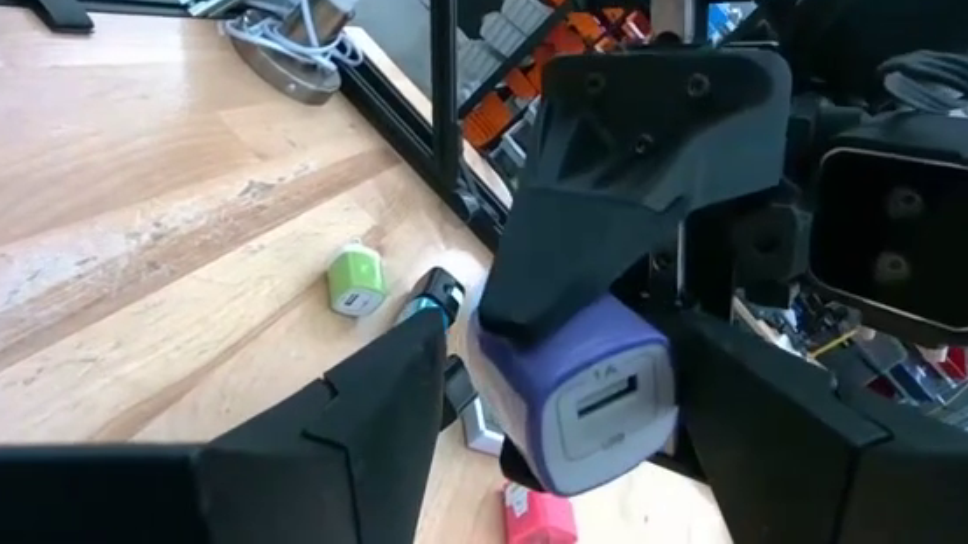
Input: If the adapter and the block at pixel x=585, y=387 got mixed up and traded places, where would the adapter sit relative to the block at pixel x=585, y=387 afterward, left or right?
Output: right
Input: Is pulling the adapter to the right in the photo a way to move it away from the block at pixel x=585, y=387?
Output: no
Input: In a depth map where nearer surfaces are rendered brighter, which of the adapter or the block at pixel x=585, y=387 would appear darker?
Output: the adapter
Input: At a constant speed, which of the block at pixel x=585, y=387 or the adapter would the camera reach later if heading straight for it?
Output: the adapter
